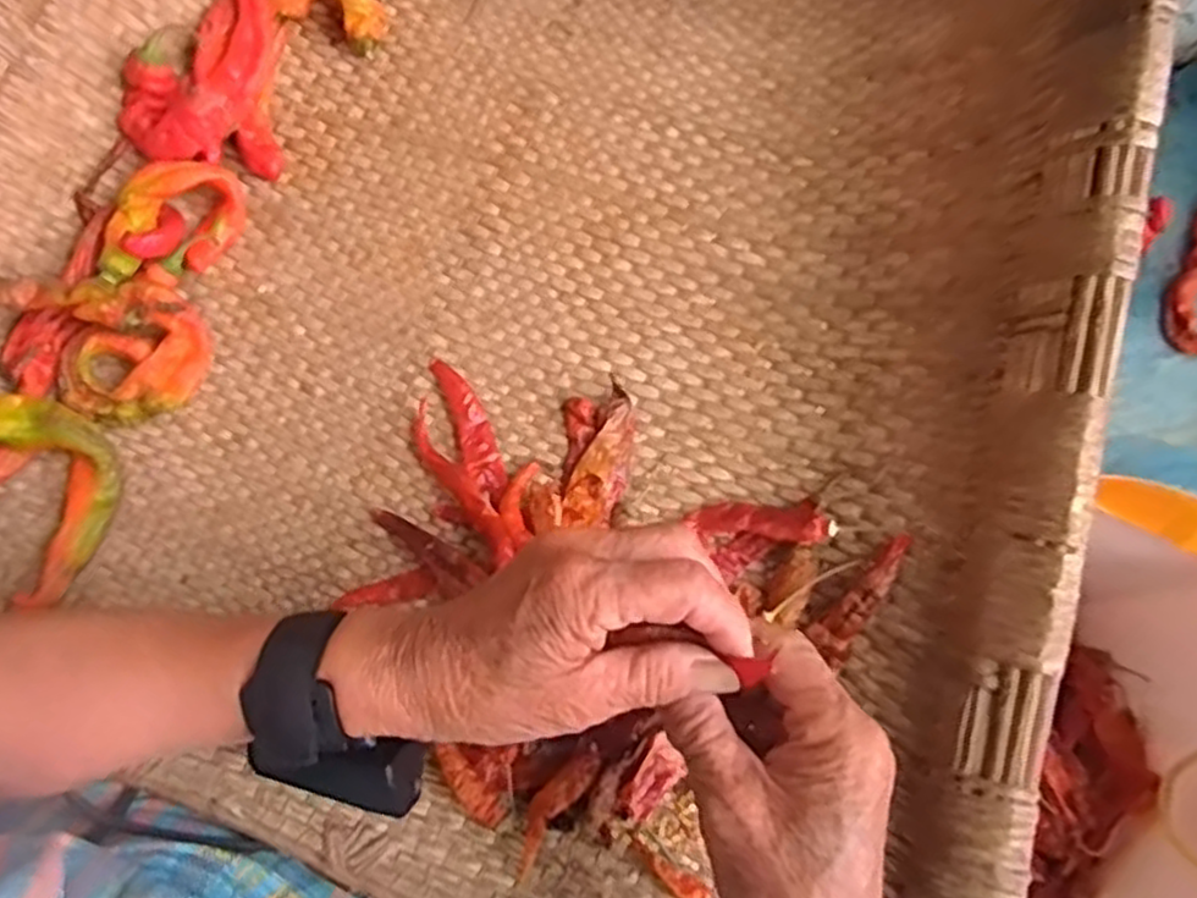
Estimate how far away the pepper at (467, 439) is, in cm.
46.2
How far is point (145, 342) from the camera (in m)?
0.455
